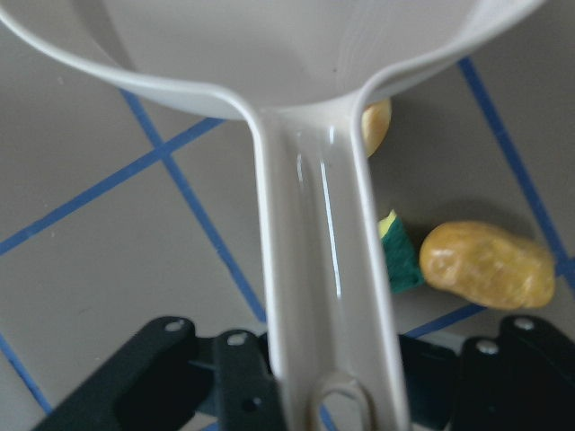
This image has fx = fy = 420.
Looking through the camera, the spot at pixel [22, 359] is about 37 centimeters away.
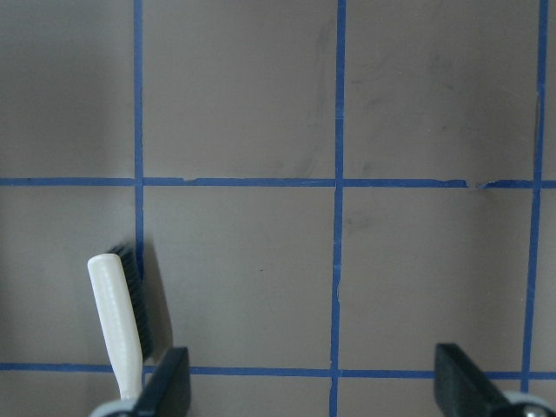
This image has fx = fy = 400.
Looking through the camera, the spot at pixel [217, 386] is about 51 centimeters away.
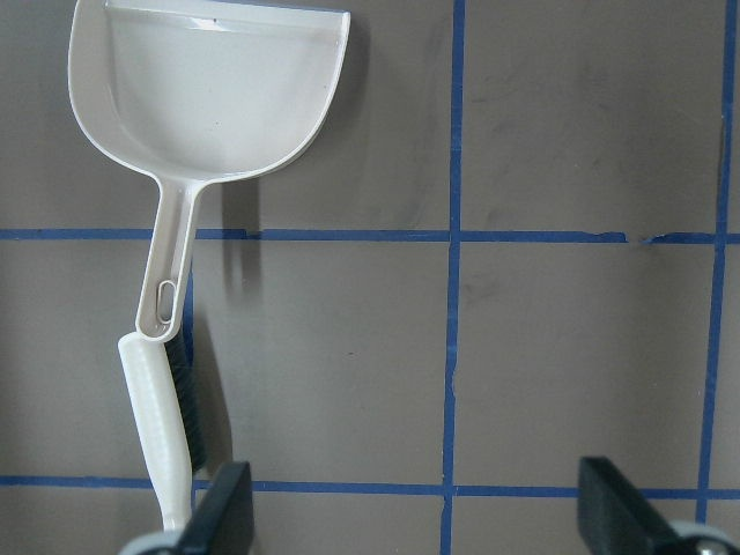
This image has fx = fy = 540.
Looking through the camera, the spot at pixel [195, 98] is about 48 centimeters away.
